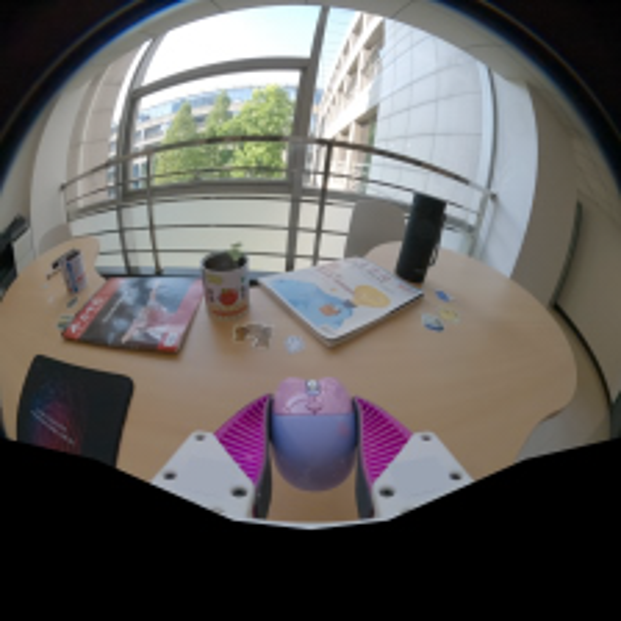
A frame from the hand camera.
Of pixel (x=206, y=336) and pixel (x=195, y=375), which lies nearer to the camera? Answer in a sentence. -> When pixel (x=206, y=336) and pixel (x=195, y=375) are compared by distance to the camera, the closer is pixel (x=195, y=375).
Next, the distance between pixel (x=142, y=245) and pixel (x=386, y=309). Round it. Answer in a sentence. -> The distance of pixel (x=142, y=245) from pixel (x=386, y=309) is about 82 inches.
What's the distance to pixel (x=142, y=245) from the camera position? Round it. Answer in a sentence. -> From the look of it, pixel (x=142, y=245) is 65 inches from the camera.
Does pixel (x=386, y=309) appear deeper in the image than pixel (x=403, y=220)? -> no
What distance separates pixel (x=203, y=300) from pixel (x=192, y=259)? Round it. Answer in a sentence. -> The segment joining pixel (x=203, y=300) and pixel (x=192, y=259) has a length of 63 inches.
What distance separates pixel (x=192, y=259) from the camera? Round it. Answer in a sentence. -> From the look of it, pixel (x=192, y=259) is 68 inches from the camera.
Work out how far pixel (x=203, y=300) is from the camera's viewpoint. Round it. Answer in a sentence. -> The z-distance from the camera to pixel (x=203, y=300) is 15 inches.
